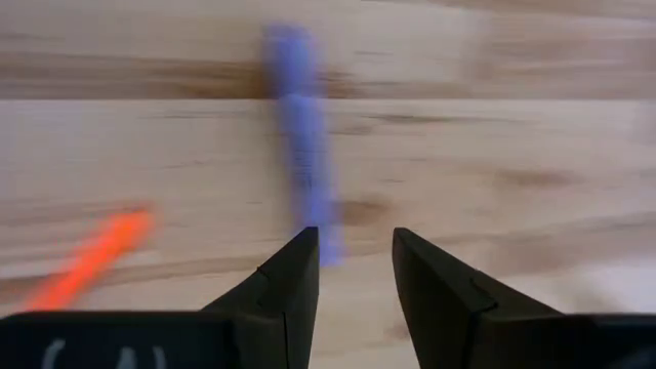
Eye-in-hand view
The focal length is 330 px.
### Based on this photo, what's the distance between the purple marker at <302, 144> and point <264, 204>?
approximately 0.041 m

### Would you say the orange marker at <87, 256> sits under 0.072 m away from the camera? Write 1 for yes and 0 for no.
0

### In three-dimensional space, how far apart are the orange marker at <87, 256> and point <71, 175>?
approximately 0.046 m

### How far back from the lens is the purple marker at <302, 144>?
approximately 0.175 m

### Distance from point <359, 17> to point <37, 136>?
approximately 0.155 m

